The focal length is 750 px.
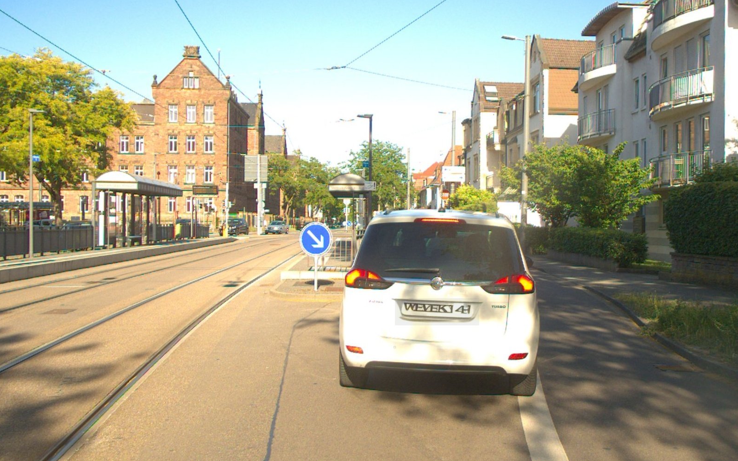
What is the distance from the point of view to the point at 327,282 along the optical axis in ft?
55.7

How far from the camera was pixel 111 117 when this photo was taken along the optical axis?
58.2 m

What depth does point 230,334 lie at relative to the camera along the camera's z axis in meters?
10.2

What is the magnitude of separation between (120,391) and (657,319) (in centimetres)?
812

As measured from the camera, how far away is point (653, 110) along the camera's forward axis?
30.0 metres

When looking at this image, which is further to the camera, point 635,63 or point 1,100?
point 1,100

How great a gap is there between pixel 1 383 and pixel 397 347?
390 centimetres

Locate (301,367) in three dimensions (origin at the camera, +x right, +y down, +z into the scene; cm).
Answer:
(-70, 137, 792)

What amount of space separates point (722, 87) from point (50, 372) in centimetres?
2341

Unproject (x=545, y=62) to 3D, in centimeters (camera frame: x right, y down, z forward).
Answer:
(1180, -1074, 4946)

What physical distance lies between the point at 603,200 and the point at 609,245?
4.95 m

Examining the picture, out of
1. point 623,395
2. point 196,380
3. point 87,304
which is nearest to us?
point 623,395

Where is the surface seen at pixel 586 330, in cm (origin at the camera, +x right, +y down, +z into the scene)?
(327, 143, 1111)

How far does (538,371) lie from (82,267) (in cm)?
1925

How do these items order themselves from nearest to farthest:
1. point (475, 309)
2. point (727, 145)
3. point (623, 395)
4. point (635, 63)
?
point (475, 309) → point (623, 395) → point (727, 145) → point (635, 63)

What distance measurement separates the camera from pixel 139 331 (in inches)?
420

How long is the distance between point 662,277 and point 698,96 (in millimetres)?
9635

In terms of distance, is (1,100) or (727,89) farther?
(1,100)

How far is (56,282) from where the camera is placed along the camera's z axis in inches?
758

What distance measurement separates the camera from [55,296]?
1535 centimetres

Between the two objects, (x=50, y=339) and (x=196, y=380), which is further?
(x=50, y=339)

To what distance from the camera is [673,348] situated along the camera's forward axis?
31.6 ft

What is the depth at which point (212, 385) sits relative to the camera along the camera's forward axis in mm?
7129
